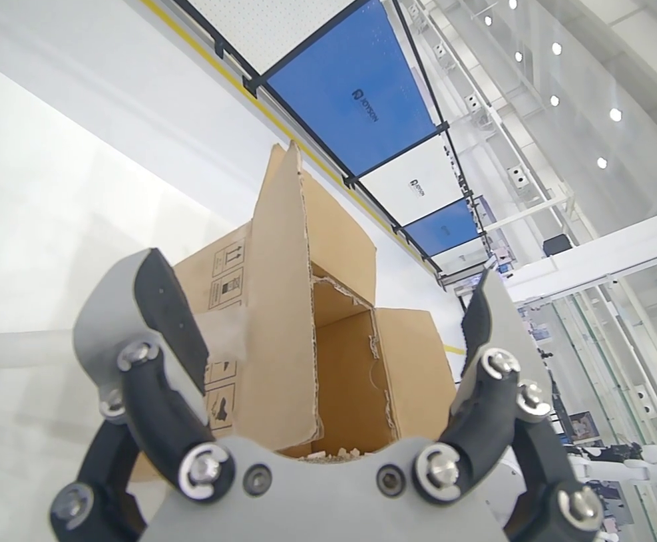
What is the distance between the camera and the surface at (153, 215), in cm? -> roughly 43.3 cm
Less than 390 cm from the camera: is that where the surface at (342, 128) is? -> yes
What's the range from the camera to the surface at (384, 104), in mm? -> roughly 2595 mm
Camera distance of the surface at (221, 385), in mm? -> roughly 263 mm
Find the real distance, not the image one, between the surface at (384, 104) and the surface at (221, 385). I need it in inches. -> roughly 111.1 in
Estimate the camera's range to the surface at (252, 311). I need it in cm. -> roughly 26.2 cm
